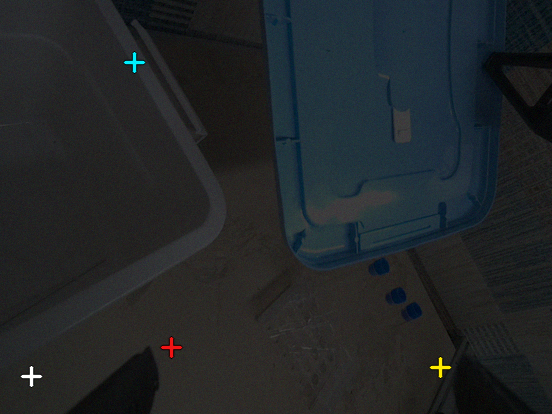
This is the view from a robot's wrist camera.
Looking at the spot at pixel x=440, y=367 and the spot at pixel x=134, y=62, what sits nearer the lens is the spot at pixel x=134, y=62.
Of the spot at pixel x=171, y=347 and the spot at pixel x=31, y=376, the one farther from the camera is the spot at pixel x=171, y=347.
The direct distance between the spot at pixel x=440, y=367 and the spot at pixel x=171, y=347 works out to 51.9 centimeters.
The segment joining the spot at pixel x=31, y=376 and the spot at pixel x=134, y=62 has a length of 25.1 centimeters.
